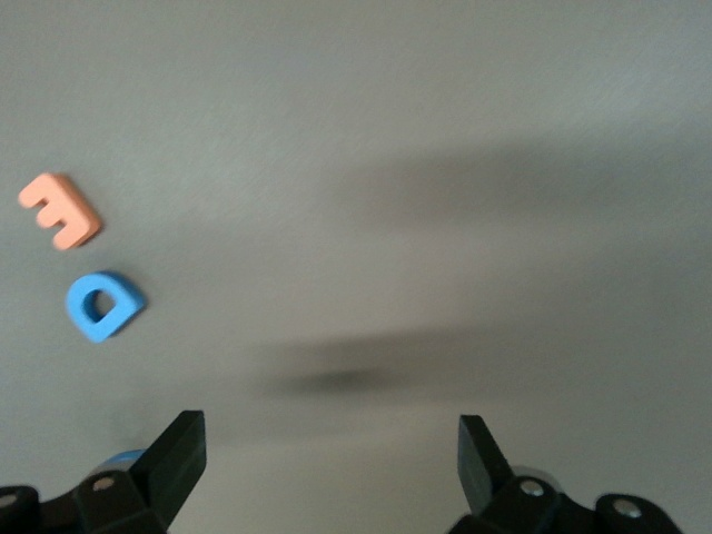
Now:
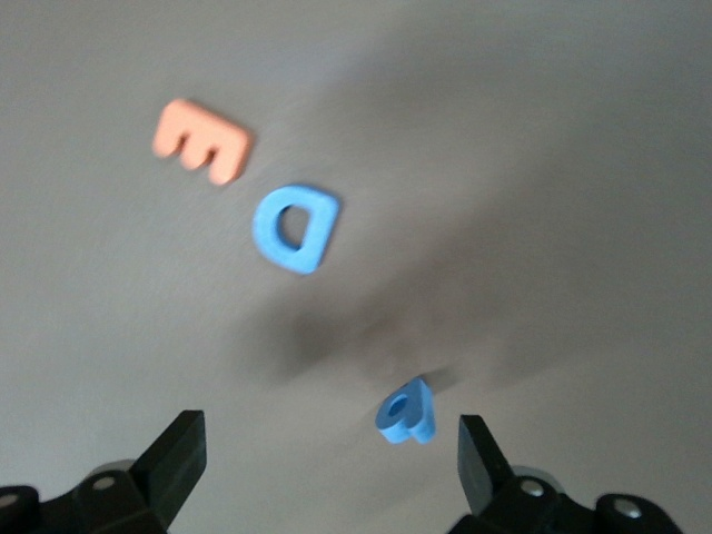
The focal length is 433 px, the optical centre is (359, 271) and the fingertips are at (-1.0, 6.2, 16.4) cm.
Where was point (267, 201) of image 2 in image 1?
[86, 280]
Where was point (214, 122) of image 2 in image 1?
[71, 201]
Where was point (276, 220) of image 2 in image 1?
[88, 295]
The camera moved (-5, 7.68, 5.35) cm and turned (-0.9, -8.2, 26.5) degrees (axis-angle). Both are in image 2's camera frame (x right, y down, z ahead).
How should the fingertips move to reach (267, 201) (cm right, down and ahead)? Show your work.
Same point in image 1: (86, 280)
Lens distortion: small
With the camera's turn undone = (86, 280) rotated by (0.9, 8.2, -26.5) degrees = (192, 372)
Shift in y = 372 - 201 = 171 px
Pixels from centre = 372 - 271 = 101 px
Depth = (focal length * move down - pixels from centre * move ahead) / shift = (433 * 7.68 - 101 * 5.35) / 171 = (3325.44 - 540.35) / 171 = 2785.09 / 171 = 16.3 cm
Right of the camera = (x - centre x) * depth / focal length = (267 - 359) * 16.3 / 433 = -3.5 cm
Down from the camera = (y - centre y) * depth / focal length = (201 - 271) * 16.3 / 433 = -2.6 cm
From the fingertips = (right, down, depth) - fingertips = (-3.5, -2.6, 16.3) - (-1.0, 6.2, 16.4) = (-2.5, -8.8, -0.1) cm
Would the fingertips close on that exact spot? no
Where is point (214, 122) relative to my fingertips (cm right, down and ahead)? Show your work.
Same point in image 1: (71, 201)
Lens distortion: small
With the camera's turn undone = (71, 201) rotated by (0.9, 8.2, -26.5) degrees = (149, 312)
Shift in y = 312 - 122 = 190 px
Pixels from centre = 312 - 271 = 41 px
Depth = (focal length * move down - pixels from centre * move ahead) / shift = (433 * 7.68 - 41 * 5.35) / 190 = (3325.44 - 219.35) / 190 = 3106.09 / 190 = 16.3 cm
Right of the camera = (x - centre x) * depth / focal length = (214 - 359) * 16.3 / 433 = -5.5 cm
Down from the camera = (y - centre y) * depth / focal length = (122 - 271) * 16.3 / 433 = -5.6 cm
From the fingertips = (right, down, depth) - fingertips = (-5.5, -5.6, 16.3) - (-1.0, 6.2, 16.4) = (-4.5, -11.8, -0.1) cm
Would the fingertips close on that exact spot? no
